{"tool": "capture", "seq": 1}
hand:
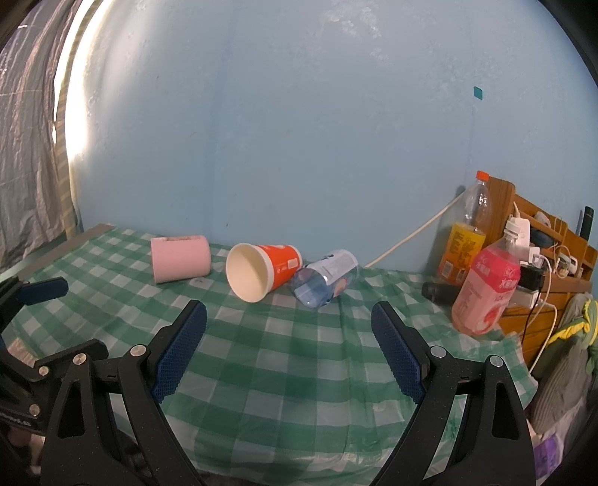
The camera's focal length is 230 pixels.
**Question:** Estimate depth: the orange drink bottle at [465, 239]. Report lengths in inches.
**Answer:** about 14 in

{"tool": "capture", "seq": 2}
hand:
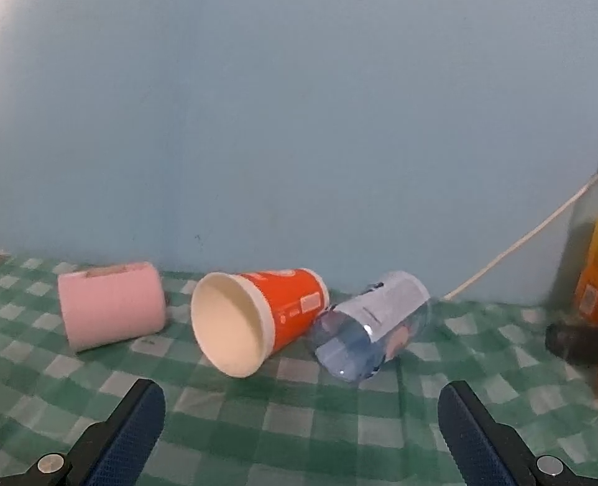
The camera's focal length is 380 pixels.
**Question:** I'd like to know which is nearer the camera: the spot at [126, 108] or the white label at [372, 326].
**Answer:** the white label at [372, 326]

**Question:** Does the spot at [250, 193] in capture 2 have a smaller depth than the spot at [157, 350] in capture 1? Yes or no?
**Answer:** no

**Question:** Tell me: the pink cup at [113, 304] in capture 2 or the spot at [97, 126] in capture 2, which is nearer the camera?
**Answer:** the pink cup at [113, 304] in capture 2

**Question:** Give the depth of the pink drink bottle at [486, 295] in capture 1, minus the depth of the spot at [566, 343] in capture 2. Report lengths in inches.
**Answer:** -3 in

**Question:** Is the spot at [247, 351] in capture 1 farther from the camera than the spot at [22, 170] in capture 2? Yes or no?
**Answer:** no

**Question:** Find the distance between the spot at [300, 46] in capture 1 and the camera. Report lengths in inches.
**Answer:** about 13 in

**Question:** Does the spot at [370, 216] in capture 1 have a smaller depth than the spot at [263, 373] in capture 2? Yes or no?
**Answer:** no

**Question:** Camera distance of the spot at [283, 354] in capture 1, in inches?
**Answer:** about 10 in

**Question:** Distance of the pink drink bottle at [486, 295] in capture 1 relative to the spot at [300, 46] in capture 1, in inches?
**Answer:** about 21 in

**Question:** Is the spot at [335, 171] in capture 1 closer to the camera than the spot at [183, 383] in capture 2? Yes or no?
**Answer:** no

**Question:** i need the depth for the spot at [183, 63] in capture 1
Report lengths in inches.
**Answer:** about 14 in

